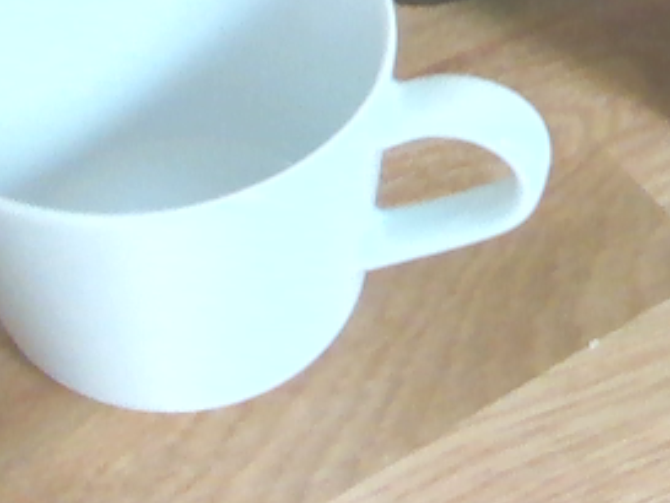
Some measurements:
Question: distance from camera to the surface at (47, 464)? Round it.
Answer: 33 centimeters

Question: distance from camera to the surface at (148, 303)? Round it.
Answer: 30 centimeters

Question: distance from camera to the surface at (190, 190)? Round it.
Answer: 37 centimeters

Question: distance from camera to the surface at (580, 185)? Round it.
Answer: 38 centimeters

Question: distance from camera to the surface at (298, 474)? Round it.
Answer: 33 centimeters

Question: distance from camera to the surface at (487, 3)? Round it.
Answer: 42 centimeters

